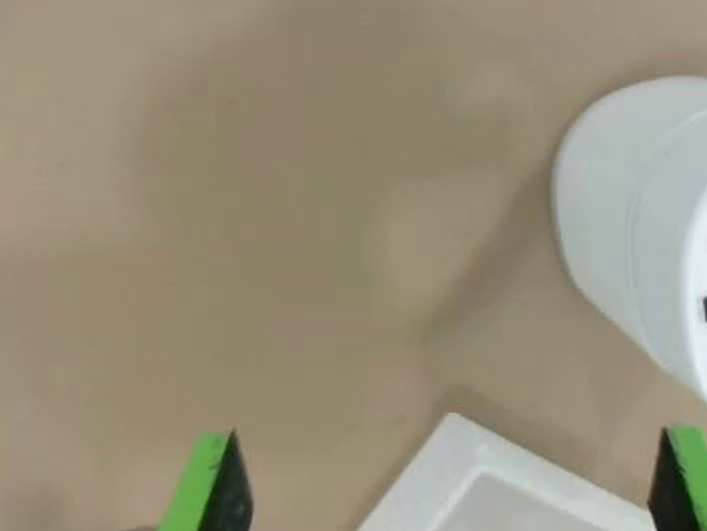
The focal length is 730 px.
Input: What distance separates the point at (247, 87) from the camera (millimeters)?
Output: 336 mm
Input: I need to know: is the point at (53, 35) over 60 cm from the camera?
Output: no
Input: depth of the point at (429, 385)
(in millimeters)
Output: 399 mm
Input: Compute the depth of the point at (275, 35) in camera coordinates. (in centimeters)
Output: 32.9 cm
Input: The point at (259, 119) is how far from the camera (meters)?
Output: 0.341 m
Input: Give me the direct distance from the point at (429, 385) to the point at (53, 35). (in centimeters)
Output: 26.8 cm
